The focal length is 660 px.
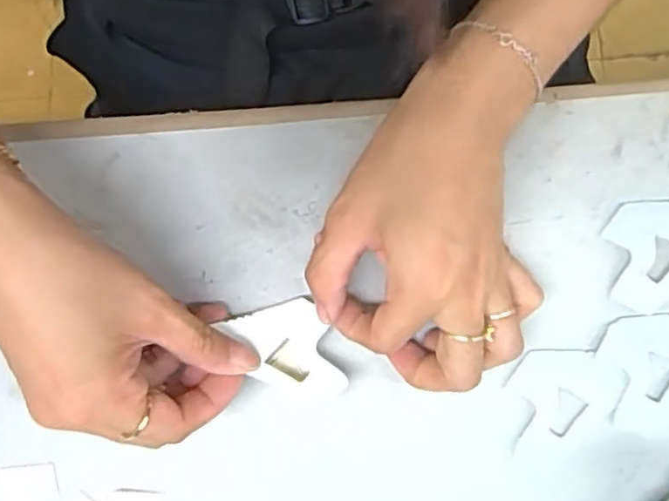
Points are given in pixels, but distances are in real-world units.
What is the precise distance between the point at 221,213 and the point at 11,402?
139 millimetres

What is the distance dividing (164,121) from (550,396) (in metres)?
0.242

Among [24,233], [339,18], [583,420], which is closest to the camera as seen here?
[24,233]

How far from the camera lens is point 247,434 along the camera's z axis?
1.033ft

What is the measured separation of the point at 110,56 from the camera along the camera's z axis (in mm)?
390

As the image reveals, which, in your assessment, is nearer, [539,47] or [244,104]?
[539,47]

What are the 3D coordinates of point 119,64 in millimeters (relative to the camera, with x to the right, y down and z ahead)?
(-125, -108, 390)

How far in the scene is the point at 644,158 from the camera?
328mm

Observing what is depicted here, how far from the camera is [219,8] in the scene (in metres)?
0.331

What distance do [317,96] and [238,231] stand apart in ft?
0.283

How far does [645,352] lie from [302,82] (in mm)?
217

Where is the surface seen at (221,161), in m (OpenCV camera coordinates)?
(-0.059, -0.046, 0.347)

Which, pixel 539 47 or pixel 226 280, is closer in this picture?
pixel 539 47

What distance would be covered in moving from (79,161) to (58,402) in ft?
0.480

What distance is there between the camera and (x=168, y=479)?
0.310 metres

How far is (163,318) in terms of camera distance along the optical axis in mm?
277

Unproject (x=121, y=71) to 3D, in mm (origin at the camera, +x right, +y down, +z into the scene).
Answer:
(-124, -104, 392)

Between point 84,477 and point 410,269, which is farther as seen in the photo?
point 84,477

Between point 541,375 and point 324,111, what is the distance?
0.566 ft

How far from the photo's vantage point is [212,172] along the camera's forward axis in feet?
1.138

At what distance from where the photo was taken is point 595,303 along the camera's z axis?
312mm

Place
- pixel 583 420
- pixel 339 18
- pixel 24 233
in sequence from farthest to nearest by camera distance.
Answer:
1. pixel 339 18
2. pixel 583 420
3. pixel 24 233

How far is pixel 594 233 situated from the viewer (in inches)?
12.64
